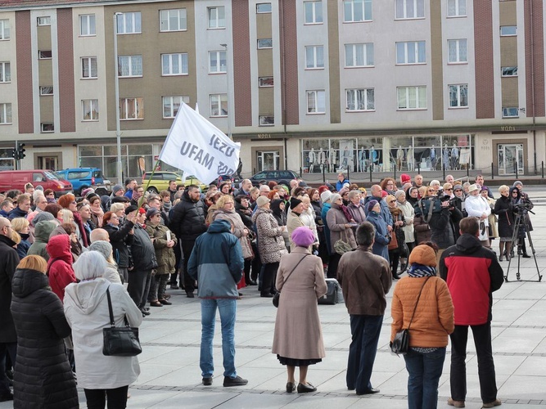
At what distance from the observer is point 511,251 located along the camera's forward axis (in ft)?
70.9

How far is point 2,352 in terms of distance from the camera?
1039cm

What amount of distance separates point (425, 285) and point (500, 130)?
2032 inches

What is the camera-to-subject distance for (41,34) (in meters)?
63.5

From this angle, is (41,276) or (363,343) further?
(363,343)

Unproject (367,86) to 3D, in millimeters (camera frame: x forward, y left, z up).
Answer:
(59399, -5903, 7354)

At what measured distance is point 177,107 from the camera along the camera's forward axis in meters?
60.6

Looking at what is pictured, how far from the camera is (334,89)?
196 ft

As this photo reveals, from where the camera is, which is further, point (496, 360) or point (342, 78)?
point (342, 78)

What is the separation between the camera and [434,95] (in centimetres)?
5856

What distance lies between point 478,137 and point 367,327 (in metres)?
50.4

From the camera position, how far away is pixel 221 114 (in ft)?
203

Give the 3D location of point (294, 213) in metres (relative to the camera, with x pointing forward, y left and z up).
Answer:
(16.91, -0.38, -0.17)

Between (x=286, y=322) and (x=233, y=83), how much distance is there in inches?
2037

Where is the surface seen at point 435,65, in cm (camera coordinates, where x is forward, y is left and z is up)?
(5844, -996, 853)

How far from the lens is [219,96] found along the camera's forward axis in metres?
61.6

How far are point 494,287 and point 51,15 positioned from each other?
58.5 m

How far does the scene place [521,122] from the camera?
5757 centimetres

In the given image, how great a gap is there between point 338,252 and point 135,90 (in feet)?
155

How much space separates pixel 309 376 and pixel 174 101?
5258 cm

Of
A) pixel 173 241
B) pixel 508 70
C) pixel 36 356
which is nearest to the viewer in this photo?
pixel 36 356

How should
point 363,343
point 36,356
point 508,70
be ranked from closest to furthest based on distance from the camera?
point 36,356 → point 363,343 → point 508,70

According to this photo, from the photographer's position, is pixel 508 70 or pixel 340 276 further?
pixel 508 70
